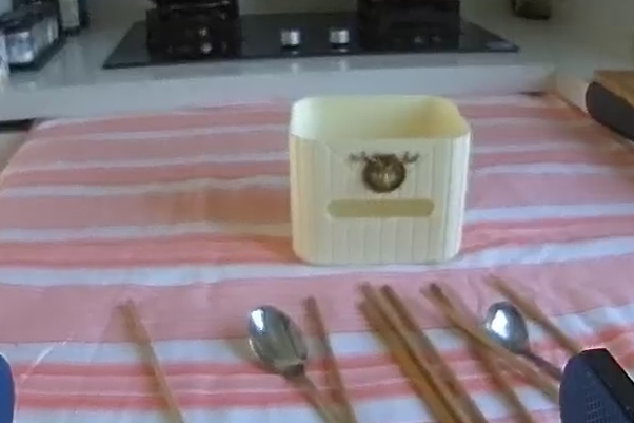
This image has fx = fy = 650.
Which direction word would guide someone correctly about where the large spoon at pixel (275,338) is relative to the chopstick at pixel (129,309), left or right? -> right
Assuming they are the same real size, which would fill more of this camera's frame, the stove at pixel (216,29) or the large spoon at pixel (275,338)? -> the large spoon
Suppose a coordinate system puts the chopstick at pixel (129,309) at a higher x than the large spoon at pixel (275,338). Toward which image side, right or left, does x increase? -> left
A helper must lay a rope straight from the camera to one object. Which requires the longest rope, the stove at pixel (216,29) or the chopstick at pixel (129,309)? -> the stove
